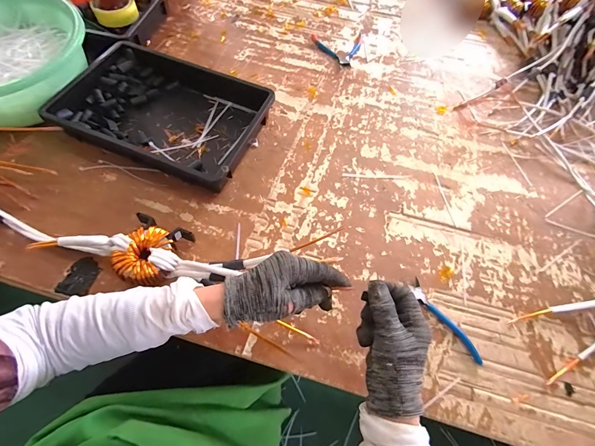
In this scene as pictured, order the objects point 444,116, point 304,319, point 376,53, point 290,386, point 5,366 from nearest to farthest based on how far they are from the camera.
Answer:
point 5,366
point 304,319
point 444,116
point 376,53
point 290,386

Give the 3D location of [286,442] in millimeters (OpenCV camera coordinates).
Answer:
(-36, 720, 983)

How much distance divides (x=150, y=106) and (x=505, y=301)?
765mm

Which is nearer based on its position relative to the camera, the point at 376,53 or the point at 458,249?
the point at 458,249

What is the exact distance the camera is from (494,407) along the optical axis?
1.374ft

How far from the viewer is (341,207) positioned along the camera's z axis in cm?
55.7

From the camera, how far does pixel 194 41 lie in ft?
2.484

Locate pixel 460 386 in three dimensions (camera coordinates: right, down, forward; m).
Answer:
(0.233, 0.233, 0.428)

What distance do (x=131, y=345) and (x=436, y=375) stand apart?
40.7 centimetres

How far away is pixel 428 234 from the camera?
21.23 inches

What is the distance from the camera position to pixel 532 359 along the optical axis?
0.450m

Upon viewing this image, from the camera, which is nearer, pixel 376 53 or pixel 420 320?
pixel 420 320

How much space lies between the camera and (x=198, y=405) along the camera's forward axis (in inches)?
18.38

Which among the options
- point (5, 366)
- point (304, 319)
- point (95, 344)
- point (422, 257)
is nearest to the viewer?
point (5, 366)

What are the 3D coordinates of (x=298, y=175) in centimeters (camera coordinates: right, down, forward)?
(0.2, -9.2, 58.5)

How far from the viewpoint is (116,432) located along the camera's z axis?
0.397 meters

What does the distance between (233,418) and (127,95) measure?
0.648m

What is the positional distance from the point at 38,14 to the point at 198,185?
1.651ft

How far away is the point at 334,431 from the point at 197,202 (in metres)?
0.906

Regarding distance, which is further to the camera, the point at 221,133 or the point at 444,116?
the point at 444,116

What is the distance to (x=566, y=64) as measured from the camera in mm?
735

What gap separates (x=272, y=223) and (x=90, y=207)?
319mm

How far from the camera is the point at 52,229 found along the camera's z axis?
49.7cm
